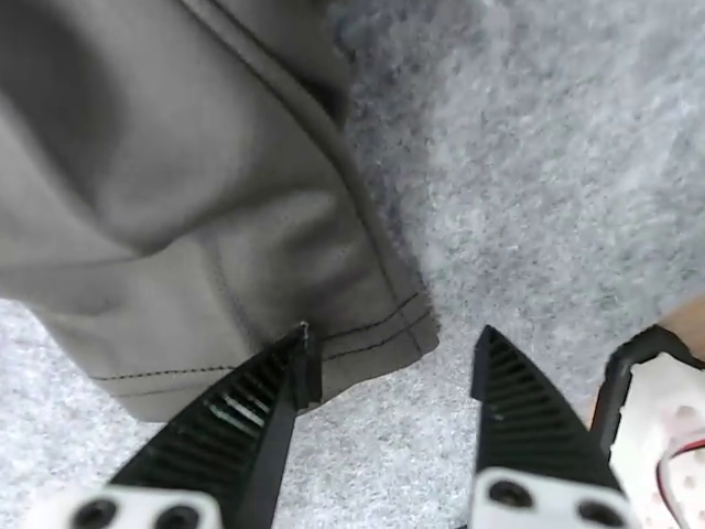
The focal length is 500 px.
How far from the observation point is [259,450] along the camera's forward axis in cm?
8.9

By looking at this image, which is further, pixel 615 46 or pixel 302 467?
pixel 302 467

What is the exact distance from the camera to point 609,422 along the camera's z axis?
0.150 meters

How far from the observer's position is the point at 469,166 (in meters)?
0.120

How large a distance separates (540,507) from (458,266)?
68 mm

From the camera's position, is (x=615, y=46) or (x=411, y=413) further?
(x=411, y=413)

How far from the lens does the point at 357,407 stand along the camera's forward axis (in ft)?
0.505

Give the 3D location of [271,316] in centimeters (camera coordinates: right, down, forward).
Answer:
(-1.6, 1.3, 11.8)

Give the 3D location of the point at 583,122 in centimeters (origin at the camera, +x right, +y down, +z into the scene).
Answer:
(5.6, -3.1, 11.5)

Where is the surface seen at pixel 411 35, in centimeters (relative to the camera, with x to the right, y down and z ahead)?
(1.5, -4.8, 10.8)

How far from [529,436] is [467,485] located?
0.296 feet

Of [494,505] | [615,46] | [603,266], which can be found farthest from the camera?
[603,266]

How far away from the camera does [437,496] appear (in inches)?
6.68

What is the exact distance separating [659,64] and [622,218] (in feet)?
0.118

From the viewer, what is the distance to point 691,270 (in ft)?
0.427

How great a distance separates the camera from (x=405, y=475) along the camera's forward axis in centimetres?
16.6

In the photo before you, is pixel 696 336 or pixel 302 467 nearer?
pixel 696 336

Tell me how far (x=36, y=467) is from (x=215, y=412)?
114 millimetres

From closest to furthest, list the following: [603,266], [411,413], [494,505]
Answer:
[494,505] → [603,266] → [411,413]

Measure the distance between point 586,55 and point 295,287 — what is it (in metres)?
0.082

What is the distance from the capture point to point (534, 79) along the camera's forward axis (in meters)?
0.111

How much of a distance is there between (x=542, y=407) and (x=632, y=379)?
0.062m

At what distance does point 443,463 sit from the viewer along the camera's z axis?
163 millimetres
